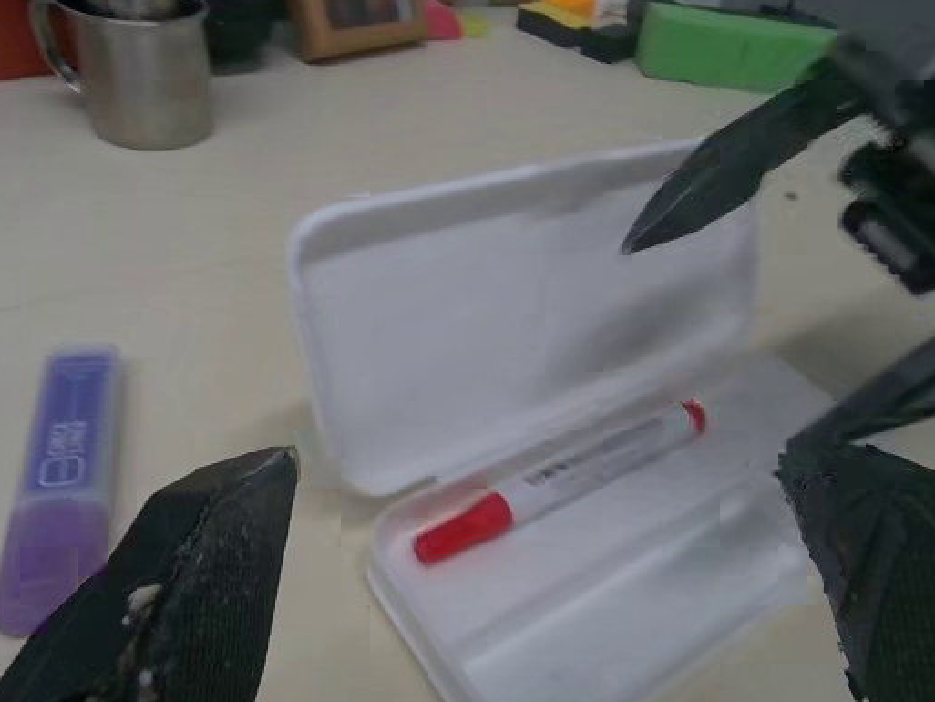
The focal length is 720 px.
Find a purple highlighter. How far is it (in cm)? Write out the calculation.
Location: (59, 520)
Edges: (22, 483), (110, 501)
Apparent size = sqrt((110 - 22)**2 + (501 - 483)**2) = 90 px
True size ~ 2.7 cm
Depth = focal length * true size / apparent size = 720 * 2.7 / 90 = 21.6 cm
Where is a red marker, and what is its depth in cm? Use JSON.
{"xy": [582, 469], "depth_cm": 24.6}
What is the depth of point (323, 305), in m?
0.201
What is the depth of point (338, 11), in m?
0.547
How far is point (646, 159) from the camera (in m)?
0.248
